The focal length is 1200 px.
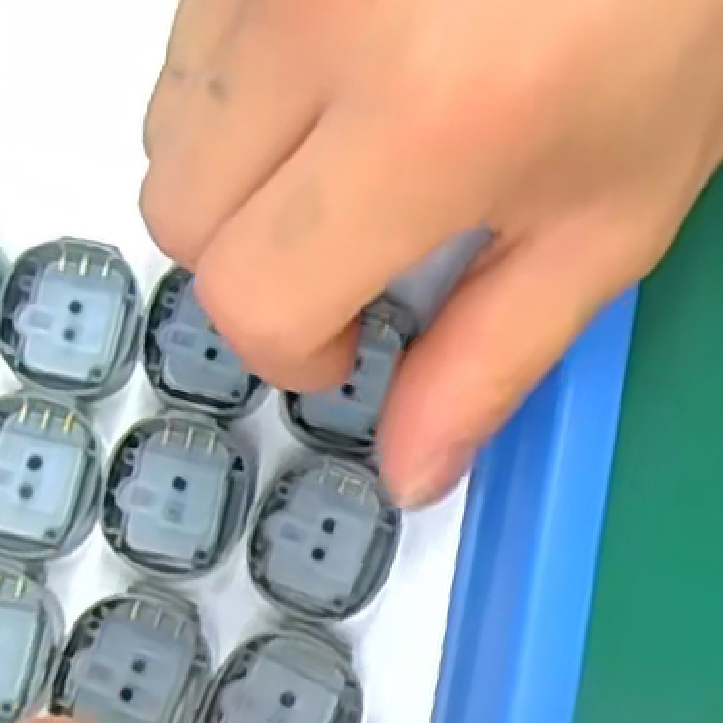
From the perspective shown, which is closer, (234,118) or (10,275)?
(234,118)

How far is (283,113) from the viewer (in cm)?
16.0

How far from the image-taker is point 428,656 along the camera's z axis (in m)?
0.214

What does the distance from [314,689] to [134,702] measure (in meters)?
0.030

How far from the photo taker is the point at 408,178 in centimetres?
15.4

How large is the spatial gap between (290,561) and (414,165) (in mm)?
84

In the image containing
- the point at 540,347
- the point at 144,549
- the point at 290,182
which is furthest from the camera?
the point at 144,549

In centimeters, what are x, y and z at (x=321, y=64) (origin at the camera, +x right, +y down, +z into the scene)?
(-0.5, -3.9, 15.6)

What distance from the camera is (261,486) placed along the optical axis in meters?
0.214

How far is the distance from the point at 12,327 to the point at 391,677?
0.093m

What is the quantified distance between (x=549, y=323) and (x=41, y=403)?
0.091 meters

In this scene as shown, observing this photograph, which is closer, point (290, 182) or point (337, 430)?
point (290, 182)

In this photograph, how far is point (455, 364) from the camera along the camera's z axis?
188 millimetres

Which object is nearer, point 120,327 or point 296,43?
point 296,43

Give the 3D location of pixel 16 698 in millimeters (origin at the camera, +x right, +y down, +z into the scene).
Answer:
(-58, 57, 200)

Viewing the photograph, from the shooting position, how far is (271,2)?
16.0cm

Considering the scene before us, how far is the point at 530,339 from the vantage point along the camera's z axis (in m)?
0.185

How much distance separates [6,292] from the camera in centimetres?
21.6

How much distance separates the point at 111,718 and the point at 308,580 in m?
0.040

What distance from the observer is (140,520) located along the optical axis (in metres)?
0.209

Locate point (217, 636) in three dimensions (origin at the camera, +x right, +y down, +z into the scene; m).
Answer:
(-0.025, 0.049, 0.211)

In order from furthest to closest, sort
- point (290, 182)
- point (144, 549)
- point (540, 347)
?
point (144, 549) → point (540, 347) → point (290, 182)
